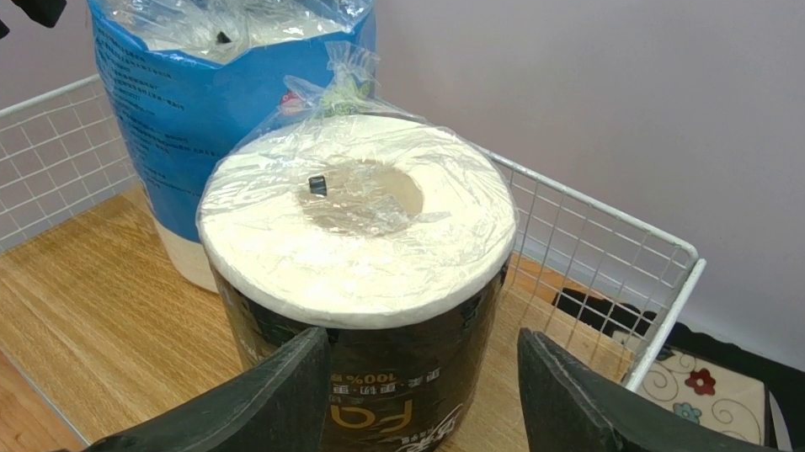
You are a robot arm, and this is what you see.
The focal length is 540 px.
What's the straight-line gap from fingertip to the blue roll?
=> 11.9 cm, roughly.
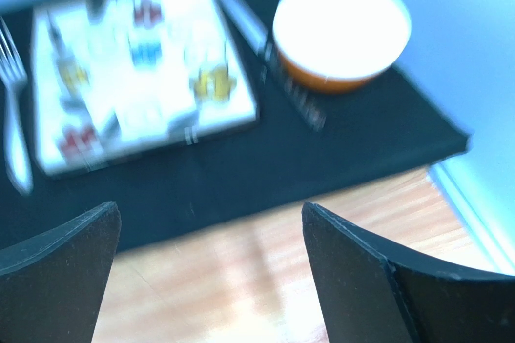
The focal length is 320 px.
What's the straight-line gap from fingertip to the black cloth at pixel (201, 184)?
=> 12.8 cm, roughly.
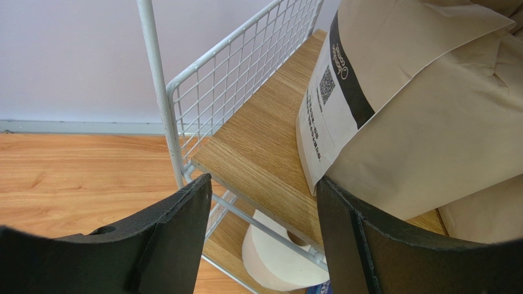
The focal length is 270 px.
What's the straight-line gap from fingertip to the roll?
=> 15.6 cm, roughly.
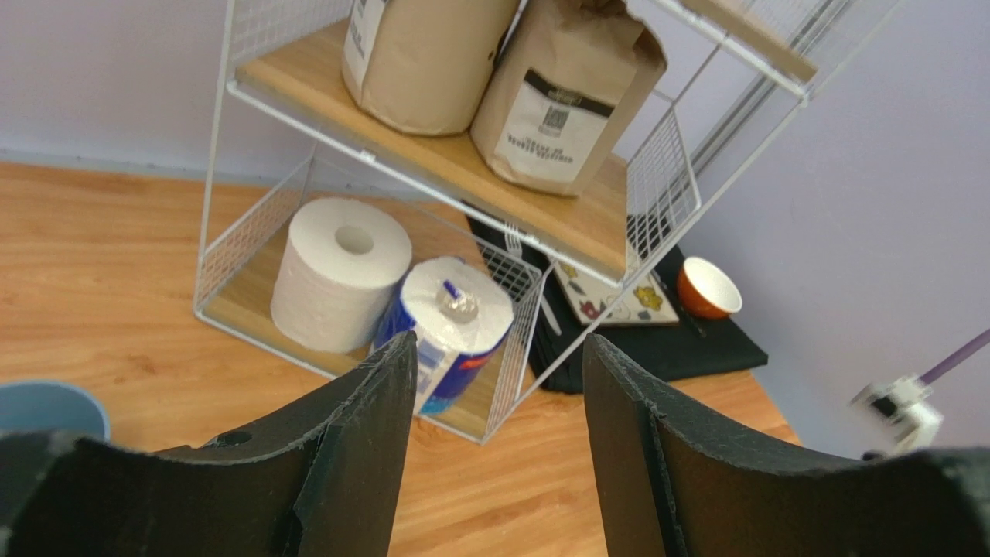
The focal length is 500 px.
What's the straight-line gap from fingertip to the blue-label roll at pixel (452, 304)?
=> 29.1 cm, roughly.
